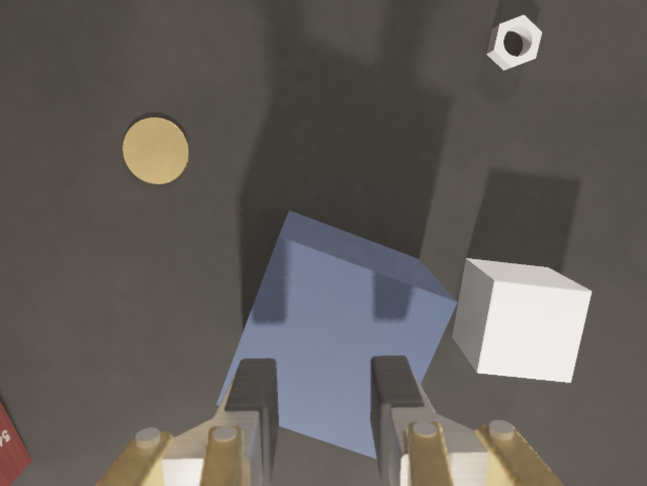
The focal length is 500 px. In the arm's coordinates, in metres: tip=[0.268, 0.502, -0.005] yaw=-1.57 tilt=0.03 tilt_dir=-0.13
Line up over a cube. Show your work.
Cube: pixel (339, 326)
Spot straight below the gripper: (323, 360)
Offset right in the image ≈ 0.005 m
Offset up in the image ≈ 0.011 m
Image right, in the arm's axes = (cos(yaw), sin(yaw)) = (cos(-1.57), sin(-1.57)) = (0.001, -1.000)
Image up, in the arm's axes = (-sin(yaw), cos(yaw)) = (1.000, 0.001)
Move = offset right * image right + offset up * image up = 0.005 * (0.001, -1.000) + 0.011 * (1.000, 0.001) = (0.011, -0.005) m
Target = tip + move = (0.268, 0.502) + (0.011, -0.005) = (0.279, 0.497) m
Distance to move = sqrt(0.011^2 + (-0.005)^2) = 0.012 m
Lined up already (within 0.02 m)? 0.012 < 0.02, so yes
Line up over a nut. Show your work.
Nut: pixel (527, 36)
Spot straight below the gripper: (323, 360)
Offset right in the image ≈ 0.079 m
Offset up in the image ≈ 0.103 m
Image right, in the arm's axes = (cos(yaw), sin(yaw)) = (cos(-1.57), sin(-1.57)) = (0.001, -1.000)
Image up, in the arm's axes = (-sin(yaw), cos(yaw)) = (1.000, 0.001)
Move = offset right * image right + offset up * image up = 0.079 * (0.001, -1.000) + 0.103 * (1.000, 0.001) = (0.103, -0.079) m
Target = tip + move = (0.268, 0.502) + (0.103, -0.079) = (0.371, 0.423) m
Distance to move = sqrt(0.103^2 + (-0.079)^2) = 0.130 m
Lined up already (within 0.02 m)? 0.130 >= 0.02, so no
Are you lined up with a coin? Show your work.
Coin: pixel (156, 150)
Spot straight below the gripper: (323, 360)
Offset right in the image ≈ -0.064 m
Offset up in the image ≈ 0.064 m
Image right, in the arm's axes = (cos(yaw), sin(yaw)) = (cos(-1.57), sin(-1.57)) = (0.001, -1.000)
Image up, in the arm's axes = (-sin(yaw), cos(yaw)) = (1.000, 0.001)
Move = offset right * image right + offset up * image up = -0.064 * (0.001, -1.000) + 0.064 * (1.000, 0.001) = (0.064, 0.064) m
Target = tip + move = (0.268, 0.502) + (0.064, 0.064) = (0.332, 0.566) m
Distance to move = sqrt(0.064^2 + 0.064^2) = 0.091 m
Lined up (within 0.02 m)? 0.091 >= 0.02, so no
